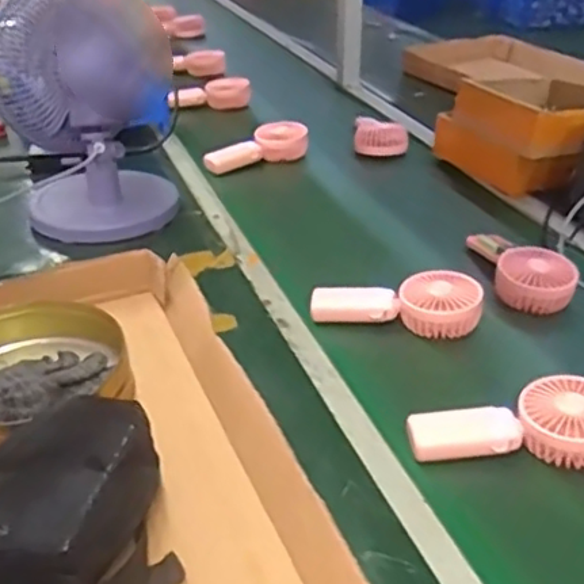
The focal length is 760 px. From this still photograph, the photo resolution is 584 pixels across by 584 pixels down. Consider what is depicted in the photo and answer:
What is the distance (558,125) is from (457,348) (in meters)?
0.41

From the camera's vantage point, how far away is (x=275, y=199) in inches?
48.78

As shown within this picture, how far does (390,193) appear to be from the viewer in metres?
1.25

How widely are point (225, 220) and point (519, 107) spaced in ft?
1.42

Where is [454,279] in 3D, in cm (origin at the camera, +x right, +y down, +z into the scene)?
(17.7, -1.3, 82.9)

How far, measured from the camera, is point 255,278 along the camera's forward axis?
0.91m

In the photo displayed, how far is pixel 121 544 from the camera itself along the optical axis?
1.734 ft

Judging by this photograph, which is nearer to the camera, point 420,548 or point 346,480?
point 420,548

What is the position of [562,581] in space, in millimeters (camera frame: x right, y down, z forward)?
(202, 216, 562)

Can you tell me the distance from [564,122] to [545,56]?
77.4cm

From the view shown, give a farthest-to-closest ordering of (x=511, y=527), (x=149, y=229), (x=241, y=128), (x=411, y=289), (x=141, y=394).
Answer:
(x=241, y=128)
(x=149, y=229)
(x=411, y=289)
(x=141, y=394)
(x=511, y=527)

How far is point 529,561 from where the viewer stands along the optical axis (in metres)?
0.58

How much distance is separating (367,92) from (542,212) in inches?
23.45

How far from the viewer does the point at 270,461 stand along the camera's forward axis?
0.59m

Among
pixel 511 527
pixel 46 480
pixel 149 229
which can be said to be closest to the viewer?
pixel 46 480

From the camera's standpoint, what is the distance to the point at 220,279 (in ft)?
2.95

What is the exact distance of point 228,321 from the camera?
2.695ft

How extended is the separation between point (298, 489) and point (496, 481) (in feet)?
0.63

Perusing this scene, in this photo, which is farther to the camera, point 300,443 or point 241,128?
point 241,128

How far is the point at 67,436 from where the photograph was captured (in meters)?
0.56

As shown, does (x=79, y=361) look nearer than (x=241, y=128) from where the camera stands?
Yes

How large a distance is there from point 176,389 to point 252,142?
61.3 cm

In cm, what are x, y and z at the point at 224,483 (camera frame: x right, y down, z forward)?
(-5.5, 15.4, 60.7)
